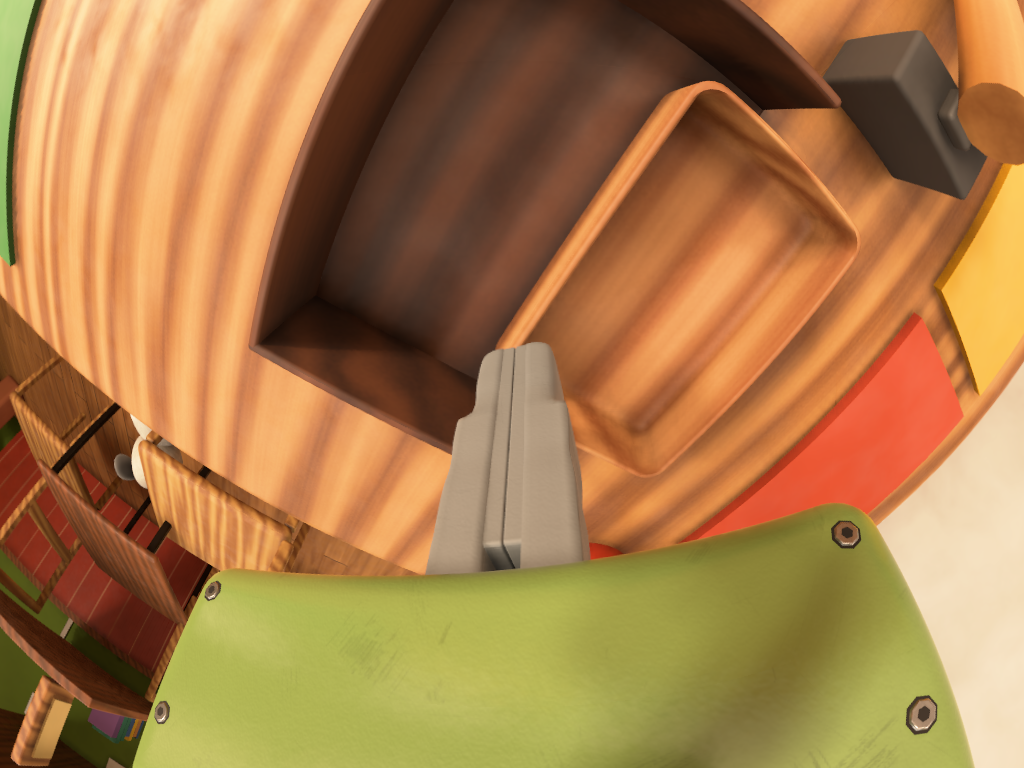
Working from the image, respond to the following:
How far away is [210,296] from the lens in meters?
0.201

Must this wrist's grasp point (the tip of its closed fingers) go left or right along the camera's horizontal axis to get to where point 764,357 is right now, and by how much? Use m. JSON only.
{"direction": "right", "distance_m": 0.102}

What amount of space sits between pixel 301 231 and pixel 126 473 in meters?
1.627

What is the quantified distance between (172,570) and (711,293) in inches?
125.44

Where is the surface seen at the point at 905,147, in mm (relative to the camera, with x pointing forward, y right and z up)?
(100, 175, 105)

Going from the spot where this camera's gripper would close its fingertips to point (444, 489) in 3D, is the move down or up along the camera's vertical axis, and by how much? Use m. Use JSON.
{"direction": "down", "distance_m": 0.034}

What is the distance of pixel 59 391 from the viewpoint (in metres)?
1.437

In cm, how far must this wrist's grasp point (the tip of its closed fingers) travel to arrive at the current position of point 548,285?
2.5

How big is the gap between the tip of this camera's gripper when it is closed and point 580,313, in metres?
0.051

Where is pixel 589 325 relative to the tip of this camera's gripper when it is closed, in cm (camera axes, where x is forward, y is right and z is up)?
(4.1, 3.1, 1.4)

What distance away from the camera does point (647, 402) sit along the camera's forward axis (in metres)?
0.208

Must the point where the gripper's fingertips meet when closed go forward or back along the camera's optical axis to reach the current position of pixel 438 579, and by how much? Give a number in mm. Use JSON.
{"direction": "back", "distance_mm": 96}

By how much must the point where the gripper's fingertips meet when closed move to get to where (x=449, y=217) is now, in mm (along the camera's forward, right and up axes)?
(24, -32, 60)

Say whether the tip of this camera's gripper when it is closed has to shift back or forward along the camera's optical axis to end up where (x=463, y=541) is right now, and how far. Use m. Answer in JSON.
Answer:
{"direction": "back", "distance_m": 0.079}

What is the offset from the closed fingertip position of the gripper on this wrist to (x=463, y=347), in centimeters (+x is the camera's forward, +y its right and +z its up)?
(5.9, -2.9, 0.5)

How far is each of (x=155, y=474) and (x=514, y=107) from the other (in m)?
1.299

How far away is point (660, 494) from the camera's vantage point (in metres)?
0.262

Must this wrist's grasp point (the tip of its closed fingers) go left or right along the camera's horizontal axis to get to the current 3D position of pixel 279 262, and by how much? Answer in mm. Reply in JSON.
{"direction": "left", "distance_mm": 90}

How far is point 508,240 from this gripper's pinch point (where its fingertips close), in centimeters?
5.8

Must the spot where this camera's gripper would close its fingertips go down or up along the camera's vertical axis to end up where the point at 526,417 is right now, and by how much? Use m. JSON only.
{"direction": "down", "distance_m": 0.020}
